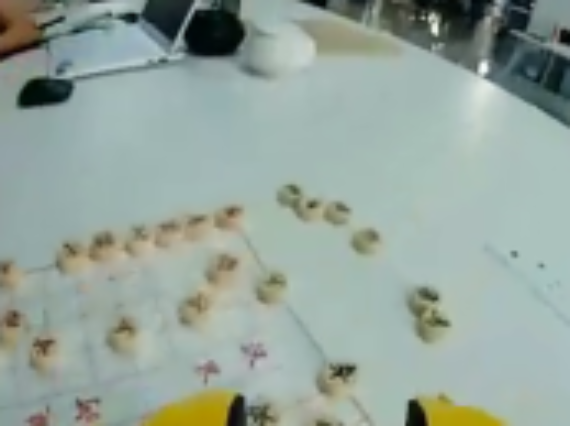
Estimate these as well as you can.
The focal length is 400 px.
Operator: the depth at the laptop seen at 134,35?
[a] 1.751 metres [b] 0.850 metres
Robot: b
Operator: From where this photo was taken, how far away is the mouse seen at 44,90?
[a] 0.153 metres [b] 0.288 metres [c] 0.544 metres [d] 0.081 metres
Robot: c
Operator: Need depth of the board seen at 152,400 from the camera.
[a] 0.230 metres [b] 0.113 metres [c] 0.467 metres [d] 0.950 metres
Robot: a
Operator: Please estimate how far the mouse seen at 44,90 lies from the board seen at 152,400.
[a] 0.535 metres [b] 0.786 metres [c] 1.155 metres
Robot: a
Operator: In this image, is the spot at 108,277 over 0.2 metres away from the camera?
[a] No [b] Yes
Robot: b
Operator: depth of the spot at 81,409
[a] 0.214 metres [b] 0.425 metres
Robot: a
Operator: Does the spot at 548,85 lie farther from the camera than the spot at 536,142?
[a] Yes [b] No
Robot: a
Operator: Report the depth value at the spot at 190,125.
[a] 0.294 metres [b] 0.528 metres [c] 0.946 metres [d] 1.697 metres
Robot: b
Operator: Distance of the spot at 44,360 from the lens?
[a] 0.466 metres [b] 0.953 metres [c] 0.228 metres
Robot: c
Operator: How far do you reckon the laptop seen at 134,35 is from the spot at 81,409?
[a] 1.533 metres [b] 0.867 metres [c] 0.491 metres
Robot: b
